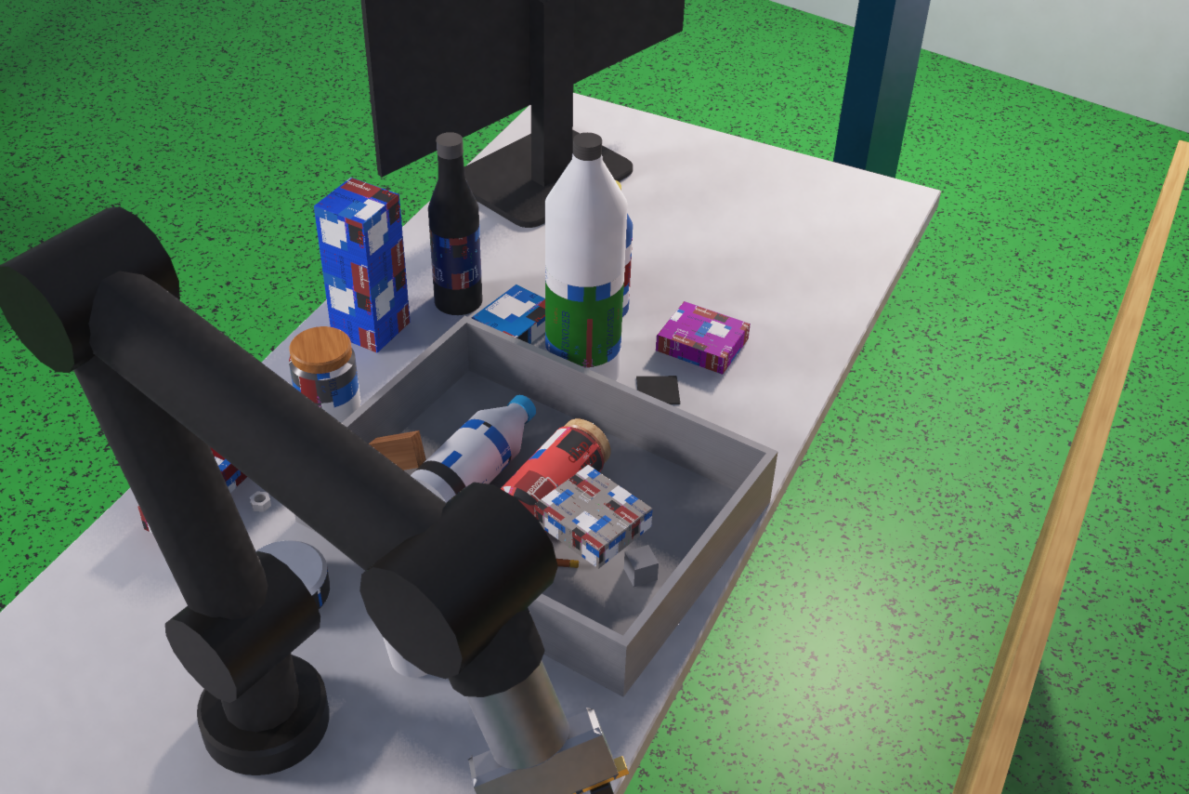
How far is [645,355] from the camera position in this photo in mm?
1635

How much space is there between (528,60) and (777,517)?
1054 mm

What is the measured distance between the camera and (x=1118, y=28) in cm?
348.6

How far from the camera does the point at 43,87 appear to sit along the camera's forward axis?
11.706 feet

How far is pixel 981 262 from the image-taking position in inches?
121.46

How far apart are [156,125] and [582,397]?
2.317 m

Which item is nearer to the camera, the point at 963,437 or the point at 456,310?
the point at 456,310

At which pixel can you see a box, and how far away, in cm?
(516, 314), 164.5 cm

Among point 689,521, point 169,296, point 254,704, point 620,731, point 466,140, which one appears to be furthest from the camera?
point 466,140

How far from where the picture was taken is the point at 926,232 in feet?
10.392

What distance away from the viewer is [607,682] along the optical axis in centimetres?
127.0

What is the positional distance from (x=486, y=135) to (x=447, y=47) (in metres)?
1.805

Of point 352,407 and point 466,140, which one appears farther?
point 466,140

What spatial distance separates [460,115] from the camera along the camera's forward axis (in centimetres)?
173.0

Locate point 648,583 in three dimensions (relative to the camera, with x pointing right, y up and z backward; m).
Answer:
(0.054, -0.186, -1.368)

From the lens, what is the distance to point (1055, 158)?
342.1 centimetres

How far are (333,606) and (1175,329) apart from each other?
7.233 feet

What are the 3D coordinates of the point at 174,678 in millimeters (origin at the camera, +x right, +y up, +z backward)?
(-391, -262, -1273)
